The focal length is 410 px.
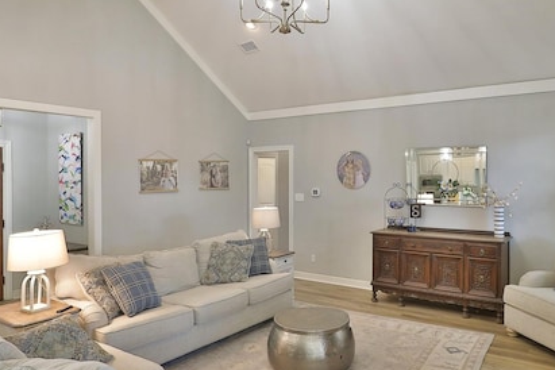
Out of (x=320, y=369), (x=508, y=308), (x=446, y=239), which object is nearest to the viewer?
(x=320, y=369)

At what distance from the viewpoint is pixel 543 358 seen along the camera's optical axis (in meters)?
3.40

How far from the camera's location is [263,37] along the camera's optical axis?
17.3 ft

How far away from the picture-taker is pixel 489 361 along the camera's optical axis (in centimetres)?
343

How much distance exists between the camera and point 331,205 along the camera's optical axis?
6233 millimetres

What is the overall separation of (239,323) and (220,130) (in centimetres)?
335

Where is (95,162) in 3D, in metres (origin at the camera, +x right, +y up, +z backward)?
(-2.06, 0.27, -5.06)

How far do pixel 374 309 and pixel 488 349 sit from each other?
1.50m

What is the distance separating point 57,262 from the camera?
11.3ft

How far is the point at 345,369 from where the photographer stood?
3289 mm

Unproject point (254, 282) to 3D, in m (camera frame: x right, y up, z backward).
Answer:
(-0.21, -1.01, -4.38)

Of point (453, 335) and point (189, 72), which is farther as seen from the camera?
point (189, 72)

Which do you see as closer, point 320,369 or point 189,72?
point 320,369

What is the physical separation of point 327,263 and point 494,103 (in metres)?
3.29

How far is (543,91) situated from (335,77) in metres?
2.59

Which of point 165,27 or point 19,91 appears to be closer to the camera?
point 19,91

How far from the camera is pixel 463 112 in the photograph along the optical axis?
4.97 metres

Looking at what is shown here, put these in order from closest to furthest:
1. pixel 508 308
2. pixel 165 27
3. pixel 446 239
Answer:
pixel 508 308, pixel 446 239, pixel 165 27

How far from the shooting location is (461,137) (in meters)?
4.99

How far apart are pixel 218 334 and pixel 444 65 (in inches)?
152

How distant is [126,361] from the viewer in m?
2.65

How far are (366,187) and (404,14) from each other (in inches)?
97.0

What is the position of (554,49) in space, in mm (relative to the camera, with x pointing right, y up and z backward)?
(2913, 1427, -3952)
